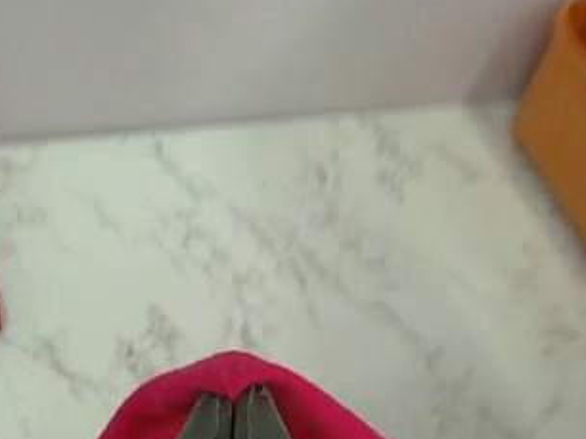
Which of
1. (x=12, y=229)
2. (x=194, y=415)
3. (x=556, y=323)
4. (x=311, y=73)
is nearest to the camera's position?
(x=194, y=415)

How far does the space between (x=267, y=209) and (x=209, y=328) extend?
0.531 ft

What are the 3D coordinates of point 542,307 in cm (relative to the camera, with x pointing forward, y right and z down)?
(81.3, 26.5, 9.5)

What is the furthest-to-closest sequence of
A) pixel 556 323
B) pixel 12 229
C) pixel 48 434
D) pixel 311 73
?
1. pixel 311 73
2. pixel 556 323
3. pixel 12 229
4. pixel 48 434

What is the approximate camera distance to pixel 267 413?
117 millimetres

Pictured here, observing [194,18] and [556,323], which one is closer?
[194,18]

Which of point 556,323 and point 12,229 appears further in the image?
point 556,323

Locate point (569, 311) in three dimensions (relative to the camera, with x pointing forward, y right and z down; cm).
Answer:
(81.8, 29.5, 10.0)

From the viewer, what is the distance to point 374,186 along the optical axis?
2.844 feet

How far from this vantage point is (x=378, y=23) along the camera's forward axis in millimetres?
833

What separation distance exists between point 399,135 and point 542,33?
0.664ft

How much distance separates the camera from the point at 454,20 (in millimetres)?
865

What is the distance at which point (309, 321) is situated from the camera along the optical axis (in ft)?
2.415

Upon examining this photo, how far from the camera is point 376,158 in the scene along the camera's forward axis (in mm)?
894

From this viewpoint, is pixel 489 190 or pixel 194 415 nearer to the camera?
pixel 194 415

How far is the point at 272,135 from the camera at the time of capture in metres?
0.882

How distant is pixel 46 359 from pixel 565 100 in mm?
604

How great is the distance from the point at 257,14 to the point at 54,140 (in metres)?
0.252

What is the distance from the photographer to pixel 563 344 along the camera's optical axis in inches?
31.10

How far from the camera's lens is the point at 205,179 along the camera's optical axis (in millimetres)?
818

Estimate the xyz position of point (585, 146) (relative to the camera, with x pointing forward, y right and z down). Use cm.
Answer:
(83.4, 31.0, -7.5)

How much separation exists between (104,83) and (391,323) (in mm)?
380

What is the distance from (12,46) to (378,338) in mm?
447
